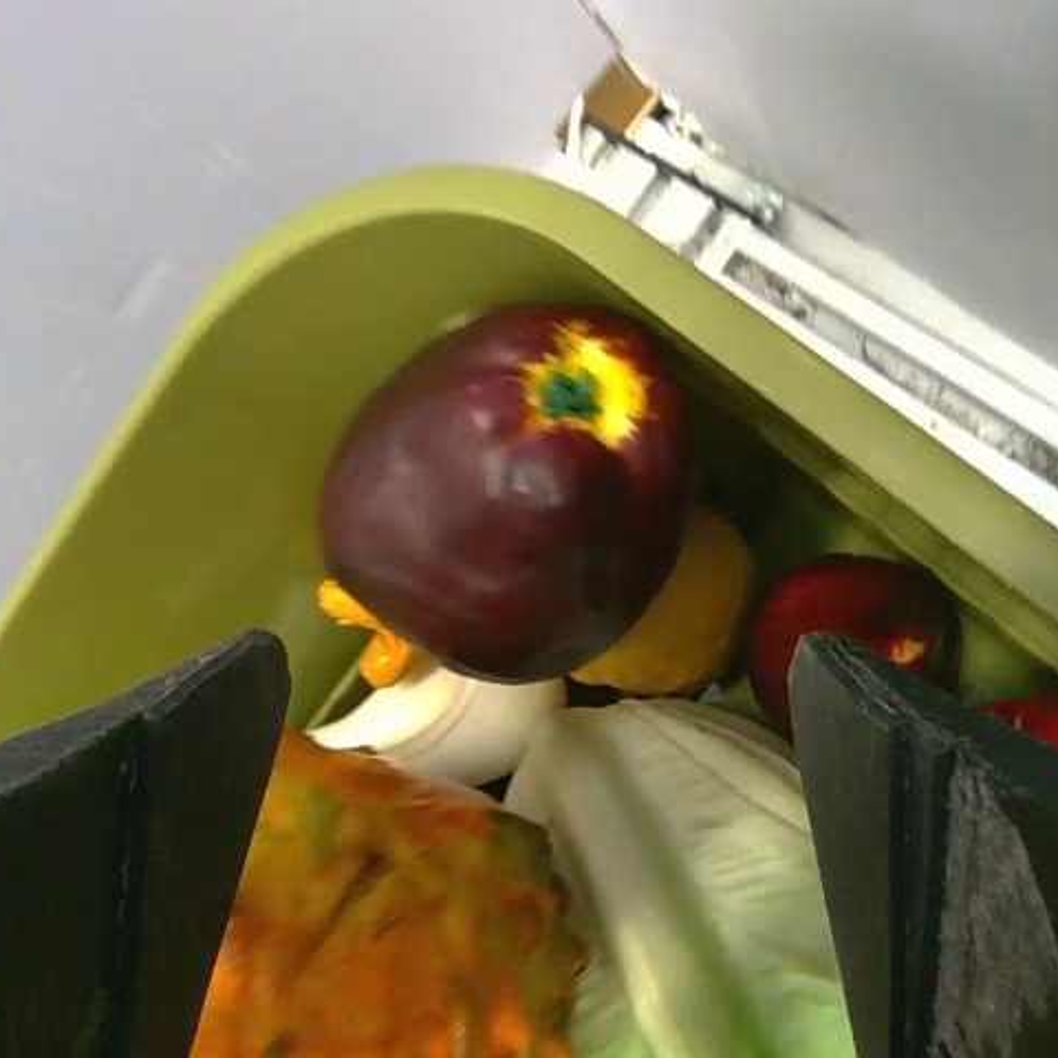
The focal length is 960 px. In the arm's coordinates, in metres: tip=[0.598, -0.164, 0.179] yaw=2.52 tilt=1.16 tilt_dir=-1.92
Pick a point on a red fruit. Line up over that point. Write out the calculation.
Red fruit: pixel (508, 490)
Going straight down, the gripper lands at: (754, 678)
Offset right in the image: about -0.009 m
Offset up in the image: about 0.028 m
Image right, in the arm's axes = (cos(yaw), sin(yaw)) = (cos(2.52), sin(2.52)) = (-0.813, 0.582)
Image up, in the arm's axes = (-sin(yaw), cos(yaw)) = (-0.582, -0.813)
Move = offset right * image right + offset up * image up = -0.009 * (-0.813, 0.582) + 0.028 * (-0.582, -0.813) = (-0.009, -0.028) m
Goal = tip + move = (0.598, -0.164) + (-0.009, -0.028) = (0.589, -0.192) m
Length of the move = sqrt((-0.009)^2 + (-0.028)^2) = 0.029 m
Lined up to begin with (within 0.02 m)? 0.029 >= 0.02, so no
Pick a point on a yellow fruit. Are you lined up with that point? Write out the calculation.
Yellow fruit: pixel (668, 655)
Going straight down, the gripper lands at: (754, 678)
Offset right in the image: about -0.015 m
Offset up in the image: about 0.005 m
Image right, in the arm's axes = (cos(yaw), sin(yaw)) = (cos(2.52), sin(2.52)) = (-0.813, 0.582)
Image up, in the arm's axes = (-sin(yaw), cos(yaw)) = (-0.582, -0.813)
Move = offset right * image right + offset up * image up = -0.015 * (-0.813, 0.582) + 0.005 * (-0.582, -0.813) = (0.009, -0.013) m
Goal = tip + move = (0.598, -0.164) + (0.009, -0.013) = (0.607, -0.177) m
Length of the move = sqrt(0.009^2 + (-0.013)^2) = 0.016 m
Lined up (within 0.02 m)? 0.016 < 0.02, so yes
